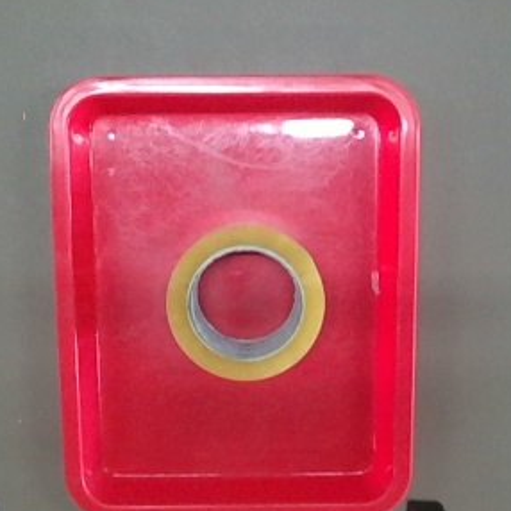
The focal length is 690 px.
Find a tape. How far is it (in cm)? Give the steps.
Location: (240, 360)
Opposite edges: (167, 302), (324, 302)
Span in the image = 324 − 167 = 157 px
Physical span ≈ 11.1 cm
Distance from the camera = focal length × physical span / span in the image = 690 × 11.1 / 157 = 48.8 cm
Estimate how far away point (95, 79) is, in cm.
49.3
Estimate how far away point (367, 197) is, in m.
0.53
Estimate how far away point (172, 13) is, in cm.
51.0
